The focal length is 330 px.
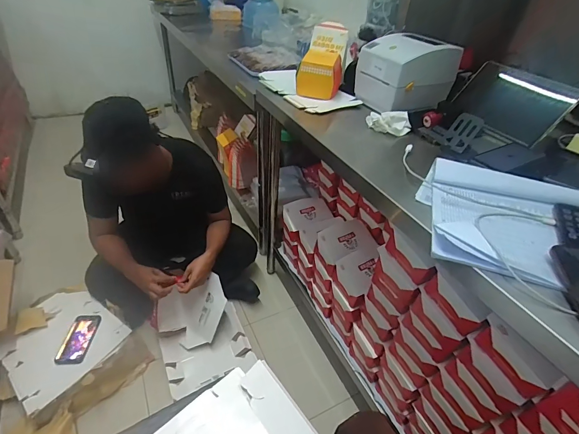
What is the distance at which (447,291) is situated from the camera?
0.607 meters

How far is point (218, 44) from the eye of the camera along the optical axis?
206.4 centimetres

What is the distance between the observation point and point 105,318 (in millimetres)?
1096

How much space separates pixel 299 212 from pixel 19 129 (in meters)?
1.969

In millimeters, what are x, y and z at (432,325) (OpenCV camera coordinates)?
(290, 219, 669)

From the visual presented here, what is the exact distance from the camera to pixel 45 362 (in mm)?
979

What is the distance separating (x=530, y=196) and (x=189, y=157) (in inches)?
39.26

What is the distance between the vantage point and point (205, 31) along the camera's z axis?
2.029 m

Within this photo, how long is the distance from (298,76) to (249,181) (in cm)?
77.4

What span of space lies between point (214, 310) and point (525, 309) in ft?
3.168

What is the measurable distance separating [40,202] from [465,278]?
205.3cm

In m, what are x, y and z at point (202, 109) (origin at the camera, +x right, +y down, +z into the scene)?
(-0.565, -0.697, 2.134)

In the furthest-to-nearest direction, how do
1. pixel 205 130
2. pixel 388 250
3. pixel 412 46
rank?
pixel 205 130
pixel 412 46
pixel 388 250

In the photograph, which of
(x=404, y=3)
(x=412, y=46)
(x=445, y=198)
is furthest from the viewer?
(x=404, y=3)

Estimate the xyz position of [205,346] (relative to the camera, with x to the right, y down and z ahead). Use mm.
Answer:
(-303, 465, 1185)

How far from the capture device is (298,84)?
93.1 cm

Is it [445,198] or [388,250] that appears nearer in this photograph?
[445,198]

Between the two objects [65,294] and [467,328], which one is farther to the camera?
[65,294]

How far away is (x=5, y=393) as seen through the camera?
102.5cm

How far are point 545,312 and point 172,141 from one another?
1079mm

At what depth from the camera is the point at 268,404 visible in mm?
536

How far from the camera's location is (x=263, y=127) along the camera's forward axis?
114.8 cm

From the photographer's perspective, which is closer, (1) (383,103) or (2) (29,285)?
(1) (383,103)
